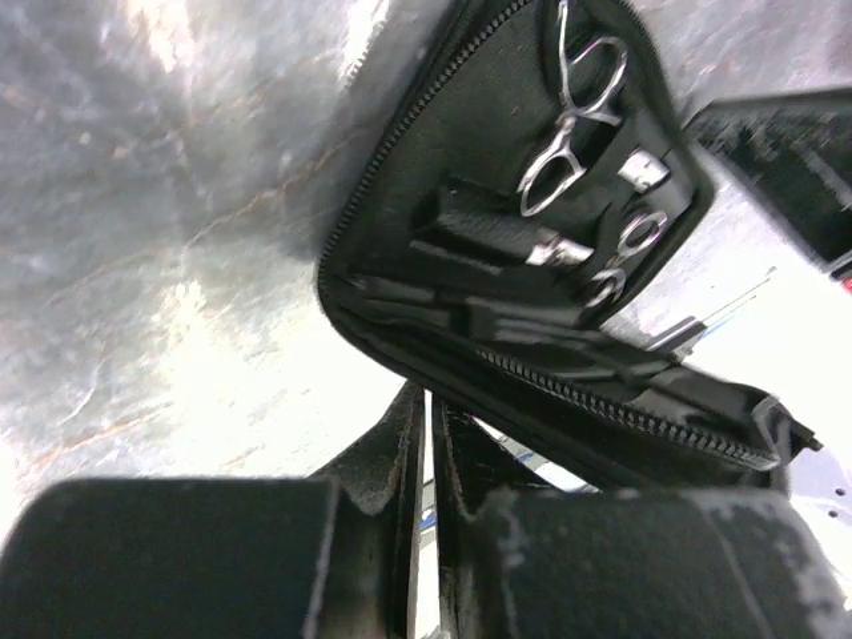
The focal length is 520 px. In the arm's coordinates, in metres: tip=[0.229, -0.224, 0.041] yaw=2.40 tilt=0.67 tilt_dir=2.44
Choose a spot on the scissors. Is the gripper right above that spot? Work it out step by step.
Scissors: pixel (595, 109)
Going straight down, the gripper lands at: (357, 312)
Gap right in the picture ≈ 0.087 m
Gap up in the picture ≈ 0.046 m
Picture right, in the arm's axes = (cos(yaw), sin(yaw)) = (cos(2.40), sin(2.40)) = (-0.737, 0.675)
Picture up, in the arm's axes = (-sin(yaw), cos(yaw)) = (-0.675, -0.737)
Move = gap right × picture right + gap up × picture up = 0.087 × (-0.737, 0.675) + 0.046 × (-0.675, -0.737) = (-0.095, 0.025) m
New position = tip + move = (0.229, -0.224) + (-0.095, 0.025) = (0.134, -0.199) m
Distance to move = √((-0.095)² + 0.025²) = 0.098 m
Lined up (within 0.02 m)? 0.098 ≥ 0.02, so no
